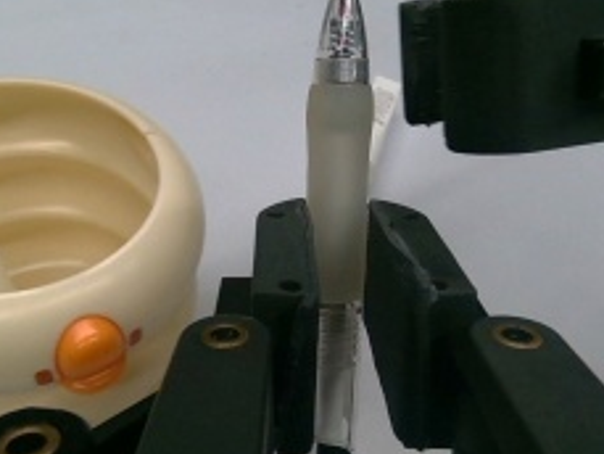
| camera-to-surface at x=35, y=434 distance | 0.06 m. |
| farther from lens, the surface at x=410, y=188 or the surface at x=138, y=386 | The surface at x=410, y=188. |
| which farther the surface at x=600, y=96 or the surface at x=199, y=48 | The surface at x=199, y=48. |
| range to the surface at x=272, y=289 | 0.07 m. |
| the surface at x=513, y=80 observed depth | 0.08 m. |
